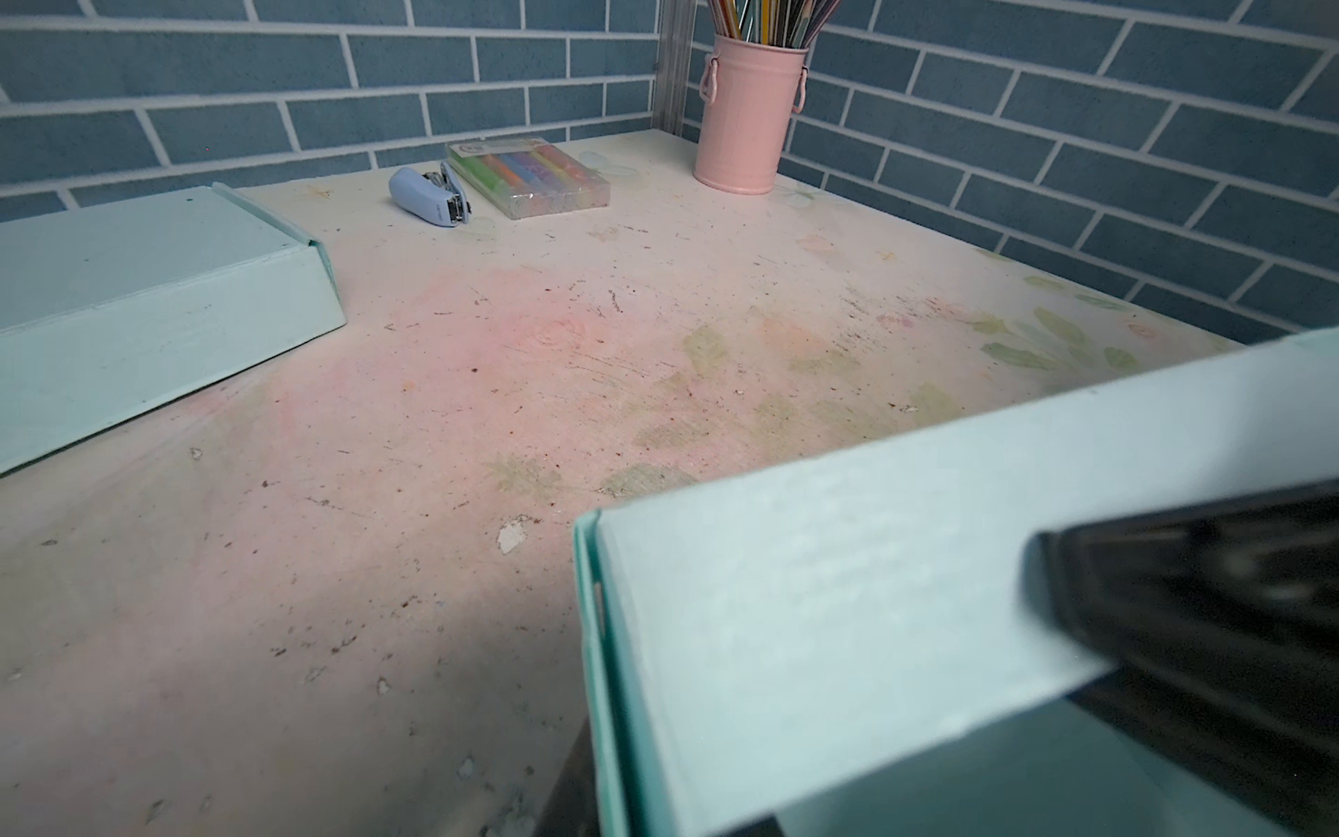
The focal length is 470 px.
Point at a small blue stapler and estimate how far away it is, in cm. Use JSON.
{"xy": [429, 193], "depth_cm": 35.8}
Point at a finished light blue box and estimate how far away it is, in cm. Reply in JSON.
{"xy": [155, 291], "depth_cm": 20.0}
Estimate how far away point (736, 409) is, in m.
0.256
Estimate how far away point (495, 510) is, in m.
0.194
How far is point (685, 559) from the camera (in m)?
0.067
